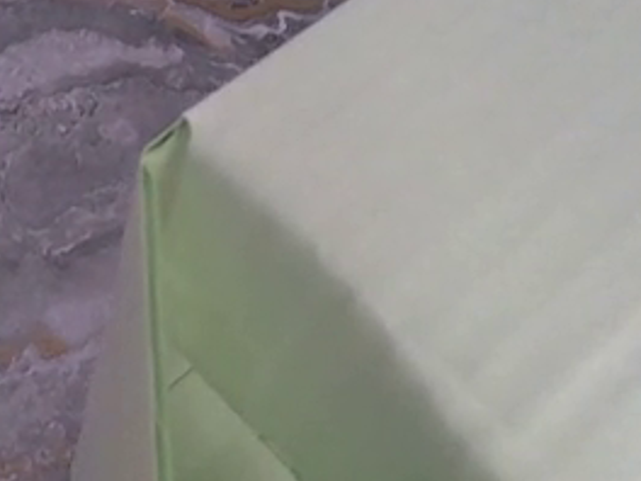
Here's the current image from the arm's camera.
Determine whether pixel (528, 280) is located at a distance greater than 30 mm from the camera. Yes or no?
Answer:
yes
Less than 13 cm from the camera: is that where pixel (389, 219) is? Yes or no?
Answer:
yes
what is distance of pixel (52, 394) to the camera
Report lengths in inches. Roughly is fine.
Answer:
6
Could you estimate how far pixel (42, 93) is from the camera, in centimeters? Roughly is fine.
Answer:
18
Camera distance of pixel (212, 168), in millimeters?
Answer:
65
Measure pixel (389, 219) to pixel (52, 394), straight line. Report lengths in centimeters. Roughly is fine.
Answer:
11
